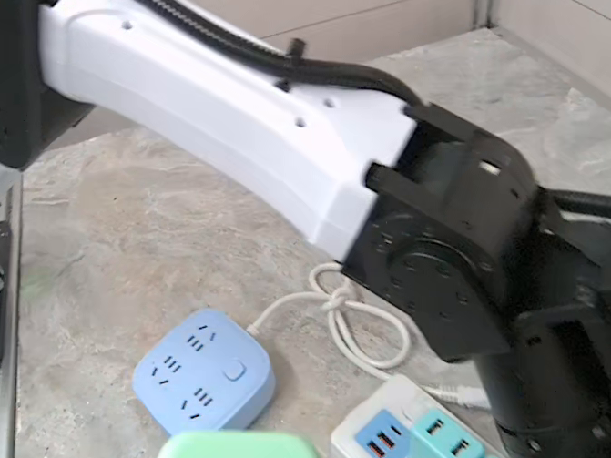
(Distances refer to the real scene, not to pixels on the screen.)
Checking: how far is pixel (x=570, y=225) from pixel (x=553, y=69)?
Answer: around 65.1 centimetres
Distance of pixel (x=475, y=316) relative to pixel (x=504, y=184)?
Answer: around 5.6 centimetres
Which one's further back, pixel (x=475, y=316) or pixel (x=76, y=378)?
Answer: pixel (x=76, y=378)
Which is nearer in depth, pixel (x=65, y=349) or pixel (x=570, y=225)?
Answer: pixel (x=570, y=225)
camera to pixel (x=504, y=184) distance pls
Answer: around 28.7 centimetres
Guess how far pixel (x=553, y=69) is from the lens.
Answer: around 86.1 centimetres
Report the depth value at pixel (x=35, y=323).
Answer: around 59.4 centimetres
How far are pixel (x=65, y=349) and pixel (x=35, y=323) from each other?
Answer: around 5.1 centimetres
